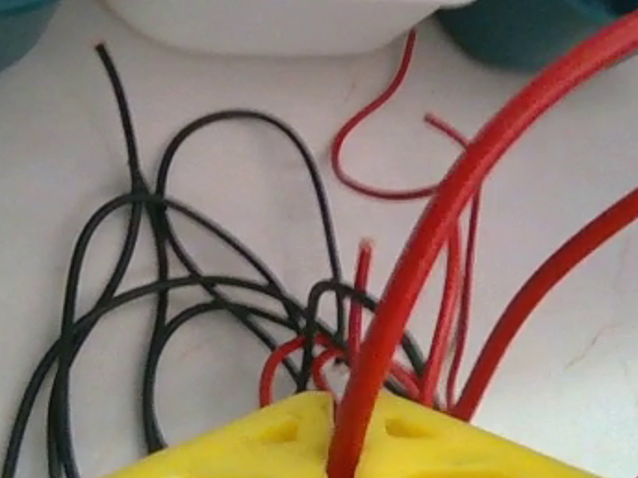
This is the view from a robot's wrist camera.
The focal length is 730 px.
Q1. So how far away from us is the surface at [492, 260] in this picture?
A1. 12.2 inches or so.

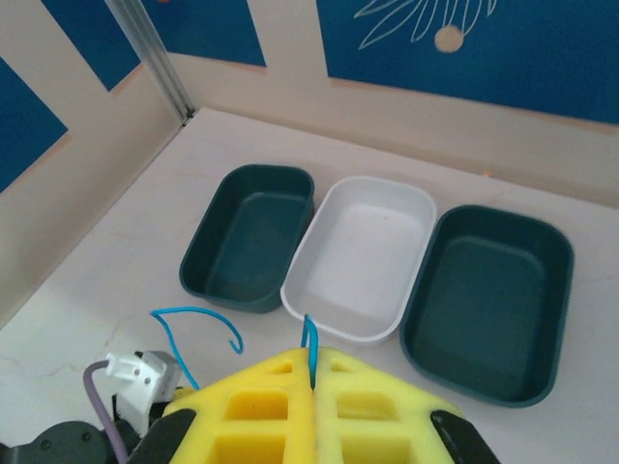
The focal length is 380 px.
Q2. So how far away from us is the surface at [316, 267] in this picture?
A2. 22.7 inches or so.

